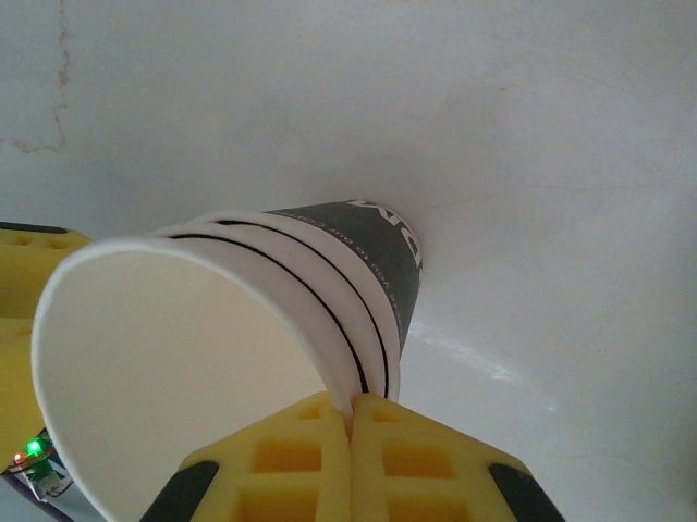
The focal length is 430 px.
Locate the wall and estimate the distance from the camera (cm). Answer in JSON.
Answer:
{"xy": [566, 196], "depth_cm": 19.2}

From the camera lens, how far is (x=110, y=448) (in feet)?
0.378

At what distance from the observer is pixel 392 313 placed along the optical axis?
0.126 m

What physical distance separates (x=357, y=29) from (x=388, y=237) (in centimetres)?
9.9

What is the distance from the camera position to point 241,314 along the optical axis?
0.139 metres

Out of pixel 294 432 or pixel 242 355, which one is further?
pixel 242 355

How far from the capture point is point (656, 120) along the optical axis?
174 millimetres

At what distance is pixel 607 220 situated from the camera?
191mm

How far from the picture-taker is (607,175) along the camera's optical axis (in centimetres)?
18.5

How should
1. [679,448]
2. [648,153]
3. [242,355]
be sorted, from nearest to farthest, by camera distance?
[242,355], [648,153], [679,448]

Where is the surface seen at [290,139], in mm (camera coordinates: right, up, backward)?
(-29, 62, -217)

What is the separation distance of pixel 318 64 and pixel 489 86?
0.079m

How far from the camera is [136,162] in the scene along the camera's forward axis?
24.6cm

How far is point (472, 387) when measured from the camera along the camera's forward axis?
236 mm

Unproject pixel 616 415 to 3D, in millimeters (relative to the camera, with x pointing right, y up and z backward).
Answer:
(140, -80, -219)

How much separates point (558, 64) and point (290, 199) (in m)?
0.138

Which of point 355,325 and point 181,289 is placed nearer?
point 355,325

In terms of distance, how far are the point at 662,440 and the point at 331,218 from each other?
20.9 centimetres
